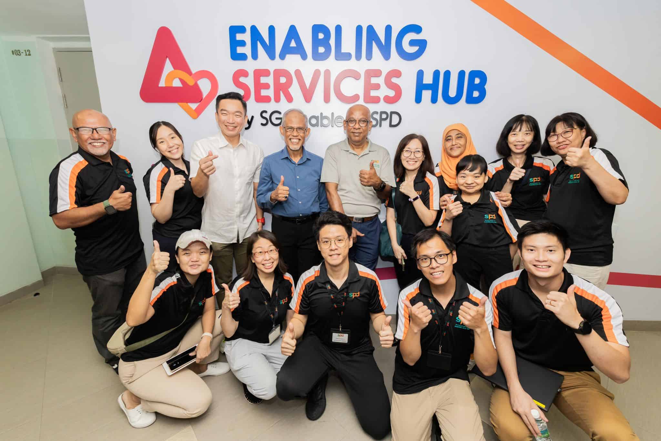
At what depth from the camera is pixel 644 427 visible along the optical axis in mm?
2074

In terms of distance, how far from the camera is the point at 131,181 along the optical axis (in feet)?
8.14

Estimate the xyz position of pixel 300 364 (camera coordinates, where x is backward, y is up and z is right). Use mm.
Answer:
(-2119, -973, -202)

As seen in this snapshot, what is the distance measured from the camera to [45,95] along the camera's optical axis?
3.69 m

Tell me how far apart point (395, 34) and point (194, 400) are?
10.6ft

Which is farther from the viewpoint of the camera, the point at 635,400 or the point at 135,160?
the point at 135,160

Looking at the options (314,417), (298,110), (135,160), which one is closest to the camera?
(314,417)

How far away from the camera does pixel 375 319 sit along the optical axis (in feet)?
7.06

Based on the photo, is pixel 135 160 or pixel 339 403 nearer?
pixel 339 403

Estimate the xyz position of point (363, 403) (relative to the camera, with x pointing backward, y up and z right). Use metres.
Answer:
(-2.03, -1.18, 0.21)

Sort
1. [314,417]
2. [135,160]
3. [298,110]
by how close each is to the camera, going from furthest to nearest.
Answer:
[135,160], [298,110], [314,417]

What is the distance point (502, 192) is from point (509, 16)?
154 centimetres

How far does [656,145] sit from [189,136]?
14.3ft

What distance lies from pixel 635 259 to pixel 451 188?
2.15 m

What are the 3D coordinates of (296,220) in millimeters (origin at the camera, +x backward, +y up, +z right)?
(-2650, 1, -291)

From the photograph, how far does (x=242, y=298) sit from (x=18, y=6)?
3601 mm

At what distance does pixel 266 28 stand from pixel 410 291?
8.35 ft

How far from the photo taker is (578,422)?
1.72m

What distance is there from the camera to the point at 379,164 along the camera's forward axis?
2686 mm

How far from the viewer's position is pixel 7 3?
2949mm

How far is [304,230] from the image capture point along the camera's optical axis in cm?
266

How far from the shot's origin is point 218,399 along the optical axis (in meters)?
2.28

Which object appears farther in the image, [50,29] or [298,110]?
[50,29]
